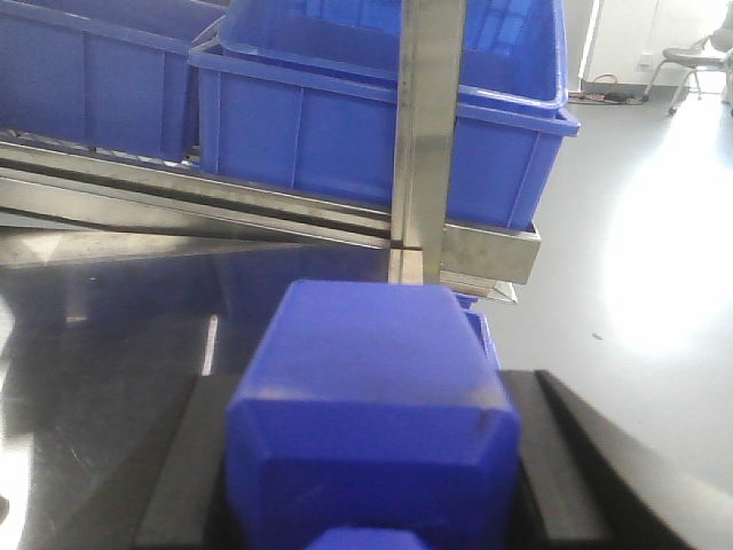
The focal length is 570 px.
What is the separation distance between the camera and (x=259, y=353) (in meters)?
0.090

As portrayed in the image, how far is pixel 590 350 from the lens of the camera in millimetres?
1696

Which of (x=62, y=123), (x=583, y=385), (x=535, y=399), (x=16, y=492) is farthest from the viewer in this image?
(x=583, y=385)

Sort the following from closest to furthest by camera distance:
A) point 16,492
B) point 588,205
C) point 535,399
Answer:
point 535,399, point 16,492, point 588,205

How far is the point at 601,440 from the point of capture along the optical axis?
0.271ft

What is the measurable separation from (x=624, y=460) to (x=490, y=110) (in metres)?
0.617

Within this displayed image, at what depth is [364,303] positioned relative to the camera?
4.26 inches

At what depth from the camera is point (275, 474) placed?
0.072 m

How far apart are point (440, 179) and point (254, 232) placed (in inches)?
9.51

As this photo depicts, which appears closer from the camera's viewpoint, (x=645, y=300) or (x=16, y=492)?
(x=16, y=492)

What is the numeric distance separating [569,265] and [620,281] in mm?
183

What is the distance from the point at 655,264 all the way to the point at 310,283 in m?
2.317

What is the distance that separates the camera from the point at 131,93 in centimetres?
76.0

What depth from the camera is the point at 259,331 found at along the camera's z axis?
52.8cm

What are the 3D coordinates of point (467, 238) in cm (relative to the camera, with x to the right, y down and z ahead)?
(13.2, -2.0, 72.1)

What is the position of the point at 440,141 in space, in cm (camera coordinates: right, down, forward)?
(8.5, -12.7, 63.5)

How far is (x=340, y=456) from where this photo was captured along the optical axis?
0.071 meters

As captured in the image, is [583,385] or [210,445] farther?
[583,385]

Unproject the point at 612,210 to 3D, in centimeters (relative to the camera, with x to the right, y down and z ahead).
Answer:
(113.1, -20.3, 260.0)

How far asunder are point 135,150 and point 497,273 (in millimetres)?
524

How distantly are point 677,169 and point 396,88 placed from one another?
9.540 ft

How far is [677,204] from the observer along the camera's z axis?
2647mm

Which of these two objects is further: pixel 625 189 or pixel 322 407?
pixel 625 189
